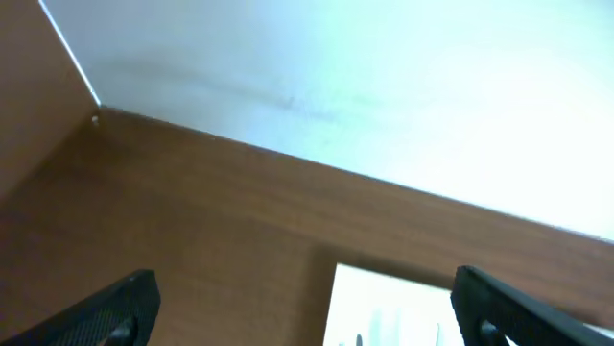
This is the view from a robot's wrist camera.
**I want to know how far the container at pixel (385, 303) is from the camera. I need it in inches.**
17.6 inches

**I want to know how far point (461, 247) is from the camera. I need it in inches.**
20.3 inches

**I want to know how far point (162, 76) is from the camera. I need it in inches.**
21.1 inches

